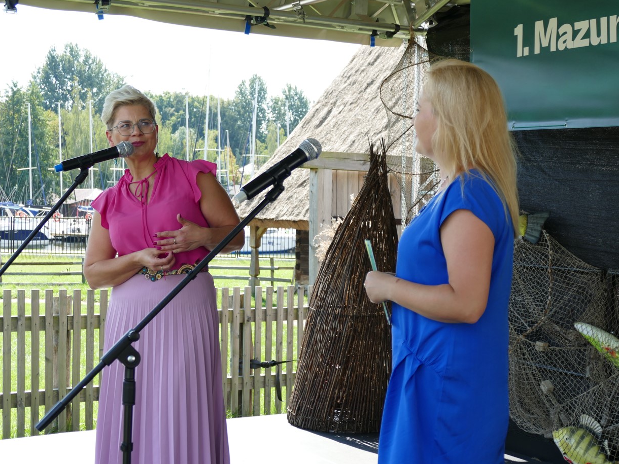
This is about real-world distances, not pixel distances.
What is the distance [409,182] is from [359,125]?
4471 mm

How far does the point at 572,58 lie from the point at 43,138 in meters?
53.9

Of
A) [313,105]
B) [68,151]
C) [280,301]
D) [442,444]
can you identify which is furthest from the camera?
[68,151]

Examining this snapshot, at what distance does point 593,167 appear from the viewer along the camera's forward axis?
162 inches

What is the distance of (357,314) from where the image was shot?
4766mm

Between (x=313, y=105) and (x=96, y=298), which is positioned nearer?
(x=313, y=105)

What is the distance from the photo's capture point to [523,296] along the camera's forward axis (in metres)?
4.11

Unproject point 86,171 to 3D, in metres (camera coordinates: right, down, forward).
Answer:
(-0.92, -0.25, 2.82)

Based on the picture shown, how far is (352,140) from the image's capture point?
9354mm

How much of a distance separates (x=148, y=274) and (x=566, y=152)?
278cm

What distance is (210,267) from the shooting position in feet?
74.0

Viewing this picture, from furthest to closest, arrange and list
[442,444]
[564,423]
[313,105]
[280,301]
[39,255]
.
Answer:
[39,255]
[313,105]
[280,301]
[564,423]
[442,444]

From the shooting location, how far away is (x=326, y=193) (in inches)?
281

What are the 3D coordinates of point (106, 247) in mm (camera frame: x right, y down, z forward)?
(-895, 69, 3016)

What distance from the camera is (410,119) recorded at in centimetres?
492

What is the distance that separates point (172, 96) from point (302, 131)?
6960 centimetres

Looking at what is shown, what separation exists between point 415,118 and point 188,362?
143 cm

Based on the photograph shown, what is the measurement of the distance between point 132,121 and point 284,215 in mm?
7275

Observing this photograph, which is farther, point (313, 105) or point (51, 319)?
point (313, 105)

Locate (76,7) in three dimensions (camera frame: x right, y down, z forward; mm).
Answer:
(-1410, -1360, 4134)

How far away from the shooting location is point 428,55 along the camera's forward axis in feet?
15.9

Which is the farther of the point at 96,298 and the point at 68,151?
the point at 68,151

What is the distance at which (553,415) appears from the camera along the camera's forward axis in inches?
152
